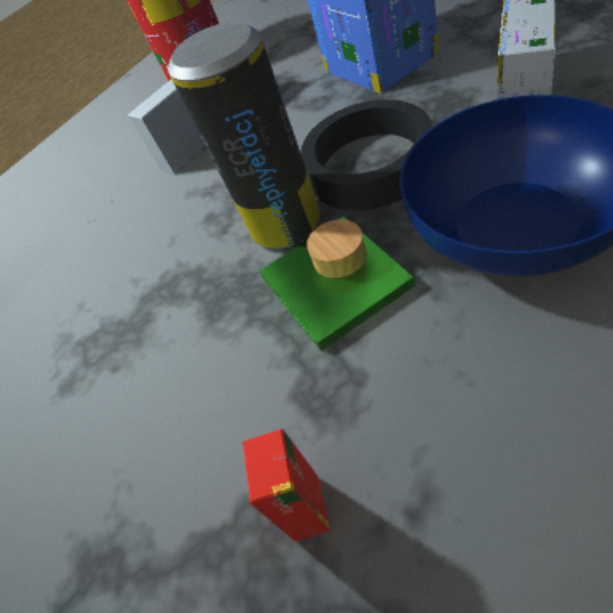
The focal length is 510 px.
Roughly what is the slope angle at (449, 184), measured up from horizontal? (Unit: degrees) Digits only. 41
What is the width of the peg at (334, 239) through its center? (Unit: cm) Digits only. 3.5
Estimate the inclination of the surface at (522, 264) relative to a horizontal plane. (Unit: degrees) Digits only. 80
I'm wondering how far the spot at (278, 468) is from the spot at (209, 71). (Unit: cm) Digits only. 19.4
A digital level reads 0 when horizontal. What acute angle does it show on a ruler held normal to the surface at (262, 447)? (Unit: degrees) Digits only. 90
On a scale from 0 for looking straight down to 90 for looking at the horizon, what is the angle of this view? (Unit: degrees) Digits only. 41
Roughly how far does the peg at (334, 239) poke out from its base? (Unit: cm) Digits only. 1.6
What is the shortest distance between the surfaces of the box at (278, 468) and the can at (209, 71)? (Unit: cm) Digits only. 16.2
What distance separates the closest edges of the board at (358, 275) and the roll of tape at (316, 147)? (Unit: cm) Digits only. 1.5
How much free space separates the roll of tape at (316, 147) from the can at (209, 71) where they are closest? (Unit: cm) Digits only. 0.6
